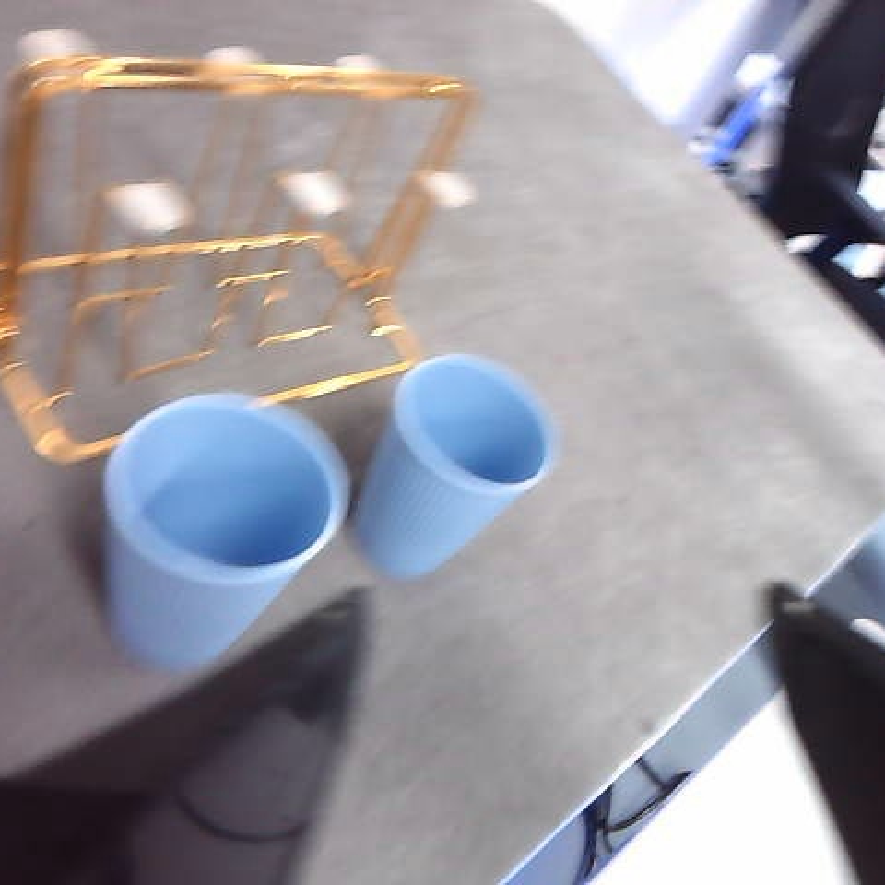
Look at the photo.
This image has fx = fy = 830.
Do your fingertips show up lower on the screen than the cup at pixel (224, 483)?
yes
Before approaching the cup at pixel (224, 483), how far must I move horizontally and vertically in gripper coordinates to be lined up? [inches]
6.0 inches to the left, 3.0 inches down
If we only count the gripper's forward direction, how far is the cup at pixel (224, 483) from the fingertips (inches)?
~8.9 inches
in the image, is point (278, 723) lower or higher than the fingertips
lower
